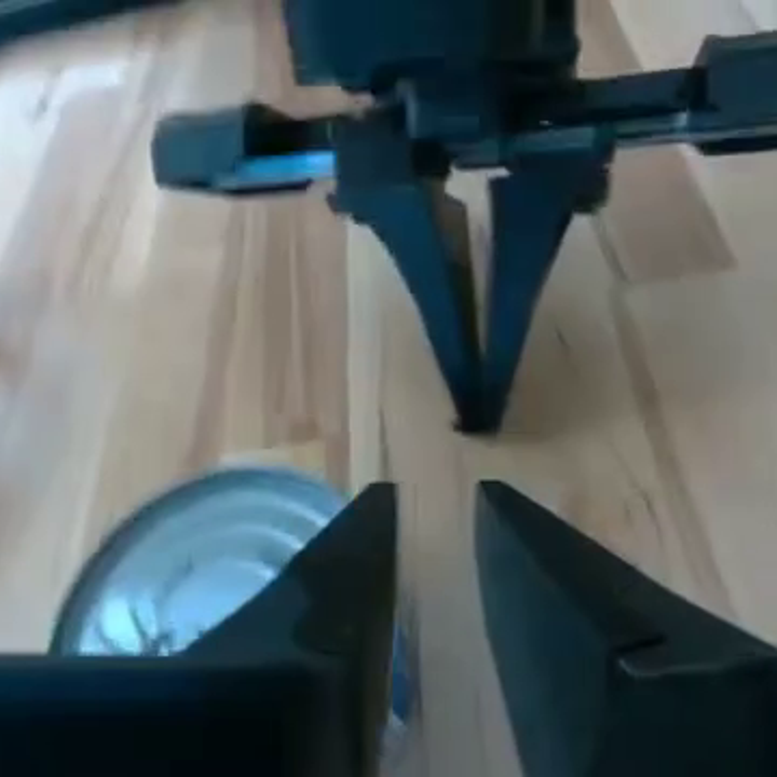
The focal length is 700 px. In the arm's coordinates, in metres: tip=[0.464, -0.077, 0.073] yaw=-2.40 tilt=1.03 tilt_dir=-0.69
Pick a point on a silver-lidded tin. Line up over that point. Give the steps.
Silver-lidded tin: pixel (193, 570)
Spot straight below the gripper: (495, 671)
Offset right in the picture: about -0.066 m
Offset up in the picture: about 0.016 m
Picture right, in the arm's axes = (cos(yaw), sin(yaw)) = (cos(-2.40), sin(-2.40)) = (-0.737, -0.675)
Picture up, in the arm's axes = (-sin(yaw), cos(yaw)) = (0.675, -0.737)
Move = offset right * picture right + offset up * picture up = -0.066 * (-0.737, -0.675) + 0.016 * (0.675, -0.737) = (0.059, 0.033) m
Goal = tip + move = (0.464, -0.077) + (0.059, 0.033) = (0.523, -0.044) m
Length of the move = sqrt(0.059^2 + 0.033^2) = 0.068 m
Lined up before the move (within 0.02 m)? 0.068 >= 0.02, so no
